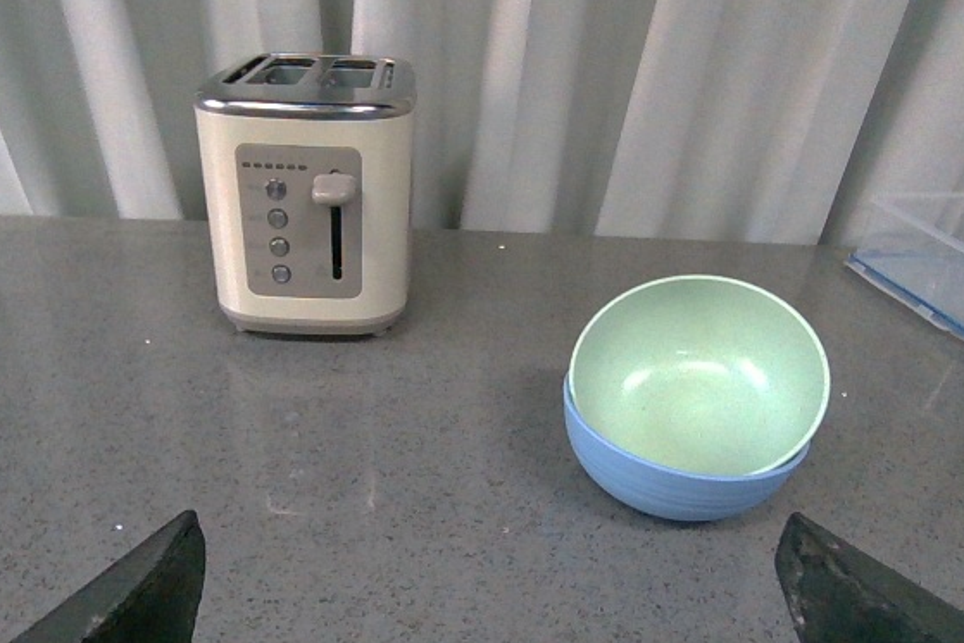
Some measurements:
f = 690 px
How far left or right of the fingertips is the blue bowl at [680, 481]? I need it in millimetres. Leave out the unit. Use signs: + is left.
-120
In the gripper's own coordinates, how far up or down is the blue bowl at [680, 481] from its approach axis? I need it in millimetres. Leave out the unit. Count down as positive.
138
